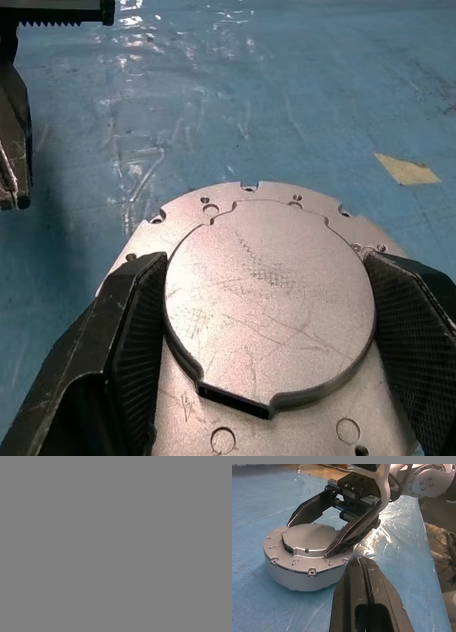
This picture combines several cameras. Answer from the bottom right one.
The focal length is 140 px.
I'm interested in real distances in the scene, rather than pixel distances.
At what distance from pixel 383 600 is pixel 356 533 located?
8.0cm

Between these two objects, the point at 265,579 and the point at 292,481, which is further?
the point at 292,481

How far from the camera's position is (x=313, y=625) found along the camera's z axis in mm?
111

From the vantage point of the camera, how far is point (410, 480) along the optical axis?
0.20m

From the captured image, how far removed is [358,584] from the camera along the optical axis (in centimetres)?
6.7

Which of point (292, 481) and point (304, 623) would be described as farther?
point (292, 481)

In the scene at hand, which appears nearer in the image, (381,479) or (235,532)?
(381,479)

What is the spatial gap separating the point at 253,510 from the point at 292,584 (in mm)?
213

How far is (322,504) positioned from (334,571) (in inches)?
3.61

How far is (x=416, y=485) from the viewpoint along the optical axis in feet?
0.67

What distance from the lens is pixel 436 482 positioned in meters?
0.20

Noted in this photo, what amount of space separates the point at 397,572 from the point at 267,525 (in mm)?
213

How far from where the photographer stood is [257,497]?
0.31m

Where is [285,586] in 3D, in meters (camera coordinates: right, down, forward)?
(-0.053, 0.034, 0.125)

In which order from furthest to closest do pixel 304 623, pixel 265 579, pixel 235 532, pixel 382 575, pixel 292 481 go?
pixel 292 481 > pixel 235 532 > pixel 265 579 > pixel 304 623 > pixel 382 575

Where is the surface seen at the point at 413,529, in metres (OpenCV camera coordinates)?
(0.158, -0.045, 0.314)

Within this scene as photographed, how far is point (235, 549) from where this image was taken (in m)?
0.17

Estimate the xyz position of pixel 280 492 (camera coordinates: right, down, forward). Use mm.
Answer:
(-165, -147, 357)

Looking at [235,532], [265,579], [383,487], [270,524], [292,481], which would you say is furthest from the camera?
[292,481]

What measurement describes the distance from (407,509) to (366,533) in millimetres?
349

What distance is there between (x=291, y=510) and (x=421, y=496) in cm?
24.2

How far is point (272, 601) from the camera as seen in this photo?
0.12 meters

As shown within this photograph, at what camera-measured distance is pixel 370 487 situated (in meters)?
0.15
